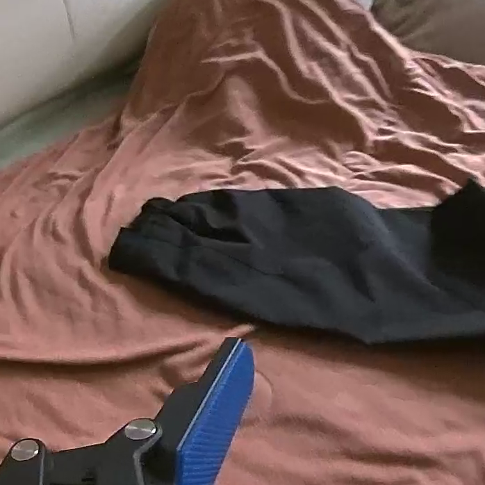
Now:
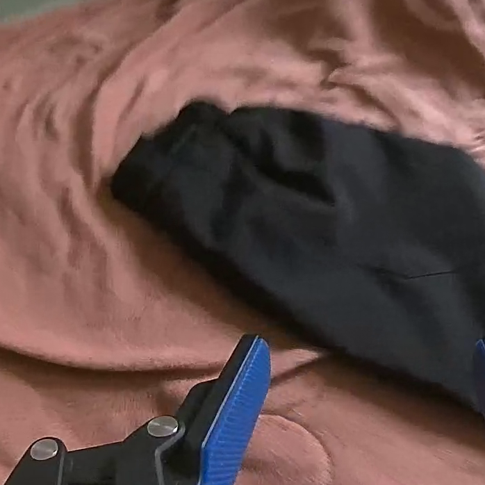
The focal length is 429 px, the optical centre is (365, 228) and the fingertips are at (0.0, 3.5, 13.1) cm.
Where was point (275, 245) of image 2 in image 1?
[217, 272]
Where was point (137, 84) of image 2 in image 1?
[108, 198]
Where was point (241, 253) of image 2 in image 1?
[197, 281]
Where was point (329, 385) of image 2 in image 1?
[264, 343]
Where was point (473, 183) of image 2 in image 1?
[347, 208]
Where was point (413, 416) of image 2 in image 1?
[325, 354]
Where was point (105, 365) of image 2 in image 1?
[128, 357]
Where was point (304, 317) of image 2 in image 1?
[243, 309]
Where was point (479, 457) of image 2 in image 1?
[376, 373]
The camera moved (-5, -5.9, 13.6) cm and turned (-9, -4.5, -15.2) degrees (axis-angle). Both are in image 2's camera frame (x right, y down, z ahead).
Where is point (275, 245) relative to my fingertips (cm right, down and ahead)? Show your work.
Match in image 1: (217, 272)
Lens distortion: small
Without the rotation = (217, 272) rotated by (9, 4.5, 15.2) degrees = (256, 170)
Shift in y = 170 − 245 = -75 px
Pixels from centre = 170 − 228 = -58 px
Depth = (focal length × move down − pixels from centre × move ahead) / shift = (429 × (-5.9) − (-58) × 13.6) / (-75) = (-2531.1 − (-788.8)) / (-75) = -1742.3 / (-75) = 23.2 cm
Right of the camera = (x − centre x) × depth / focal length = (275 − 365) × 23.2 / 429 = -4.9 cm
Down from the camera = (y − centre y) × depth / focal length = (245 − 228) × 23.2 / 429 = 0.9 cm
Offset = (right, down, depth) − fingertips = (-4.9, 0.9, 23.2) − (0.0, 3.5, 13.1) = (-4.9, -2.6, 10.1) cm
Between the fingers? no
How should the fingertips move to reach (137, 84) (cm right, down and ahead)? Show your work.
Match in image 1: (108, 198)
Lens distortion: too large to triangulate
Depth ≈ 27.2 cm
Right of the camera ≈ -16.8 cm
Down from the camera ≈ -10.7 cm
Offset = (right, down, depth) − fingertips = (-16.8, -10.7, 27.2) − (0.0, 3.5, 13.1) = (-16.8, -14.2, 14.1) cm
Between the fingers? no
